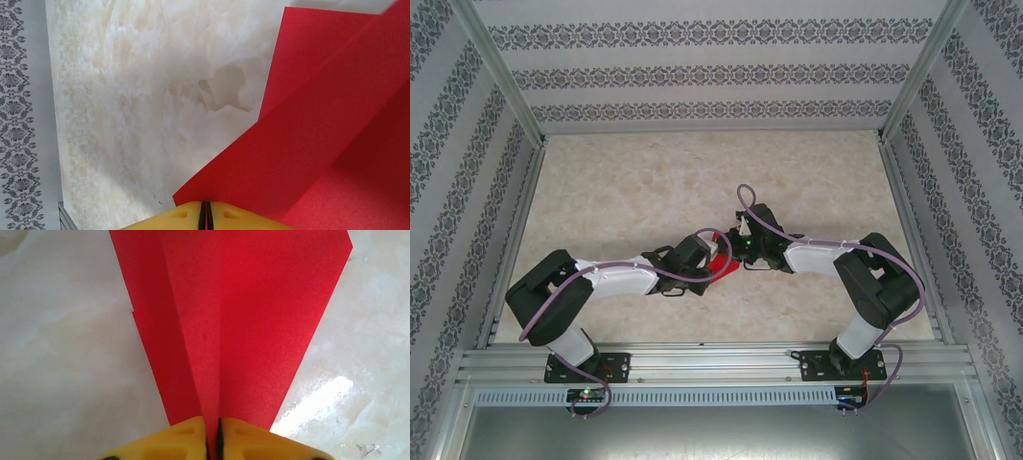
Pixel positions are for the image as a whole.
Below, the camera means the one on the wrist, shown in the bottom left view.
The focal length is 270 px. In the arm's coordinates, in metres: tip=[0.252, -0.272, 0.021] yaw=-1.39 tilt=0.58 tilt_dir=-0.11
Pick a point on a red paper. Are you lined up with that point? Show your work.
Red paper: pixel (259, 303)
Spot straight below the gripper: (211, 423)
Gap right in the image ≈ 0.019 m
Gap up in the image ≈ 0.046 m
Image right, in the arm's axes = (cos(yaw), sin(yaw)) = (cos(-1.39), sin(-1.39)) = (0.180, -0.984)
Image up, in the arm's axes = (-sin(yaw), cos(yaw)) = (0.984, 0.180)
Move = gap right × image right + gap up × image up = 0.019 × (0.180, -0.984) + 0.046 × (0.984, 0.180) = (0.049, -0.010) m
New position = tip + move = (0.252, -0.272) + (0.049, -0.010) = (0.301, -0.282) m
Length of the move = √(0.049² + (-0.010)²) = 0.050 m
Lined up (within 0.02 m)? 0.050 ≥ 0.02, so no
